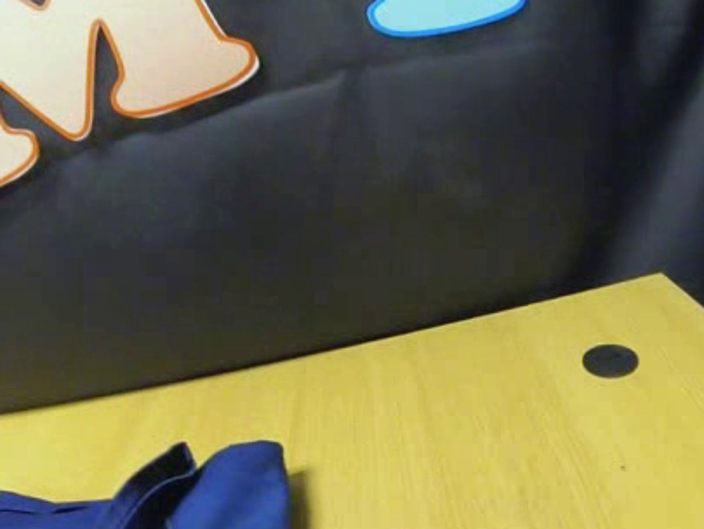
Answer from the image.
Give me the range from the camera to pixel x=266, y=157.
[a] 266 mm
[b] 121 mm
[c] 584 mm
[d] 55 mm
[c] 584 mm
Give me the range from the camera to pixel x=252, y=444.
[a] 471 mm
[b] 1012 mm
[a] 471 mm
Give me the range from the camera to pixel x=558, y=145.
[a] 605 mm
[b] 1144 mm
[a] 605 mm
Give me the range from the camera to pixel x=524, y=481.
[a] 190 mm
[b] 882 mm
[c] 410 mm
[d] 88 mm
[c] 410 mm
